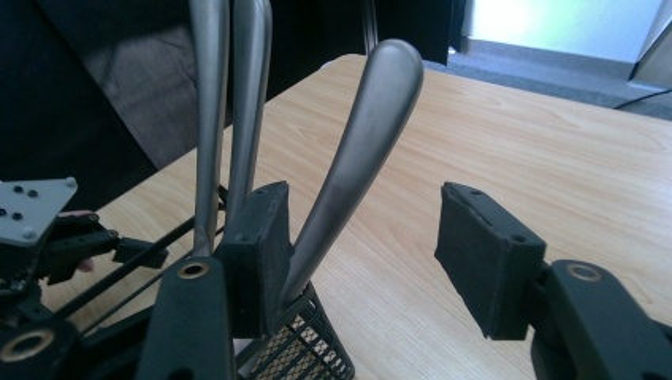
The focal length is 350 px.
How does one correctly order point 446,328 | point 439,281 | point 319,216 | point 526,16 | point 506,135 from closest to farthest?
1. point 319,216
2. point 446,328
3. point 439,281
4. point 506,135
5. point 526,16

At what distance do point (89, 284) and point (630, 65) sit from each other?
183.7 cm

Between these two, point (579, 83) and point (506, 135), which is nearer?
point (506, 135)

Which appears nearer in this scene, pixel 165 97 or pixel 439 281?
pixel 439 281

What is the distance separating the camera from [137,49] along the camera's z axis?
39.27 inches

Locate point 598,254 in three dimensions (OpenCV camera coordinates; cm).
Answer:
(19.9, 4.8, 25.7)

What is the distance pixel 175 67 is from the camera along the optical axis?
1087 millimetres

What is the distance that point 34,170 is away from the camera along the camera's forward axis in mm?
934

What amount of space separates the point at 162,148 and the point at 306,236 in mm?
1222

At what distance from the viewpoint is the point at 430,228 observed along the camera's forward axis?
11.92 inches

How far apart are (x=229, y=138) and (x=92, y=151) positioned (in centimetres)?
79.7

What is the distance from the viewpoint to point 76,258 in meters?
0.257

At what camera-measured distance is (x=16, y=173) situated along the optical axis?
0.909m

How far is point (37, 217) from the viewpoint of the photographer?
0.205 meters

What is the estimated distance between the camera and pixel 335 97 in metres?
0.500

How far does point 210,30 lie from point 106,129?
1.108 metres

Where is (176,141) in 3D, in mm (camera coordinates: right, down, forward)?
(-550, -171, 1196)

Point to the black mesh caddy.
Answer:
(297,349)
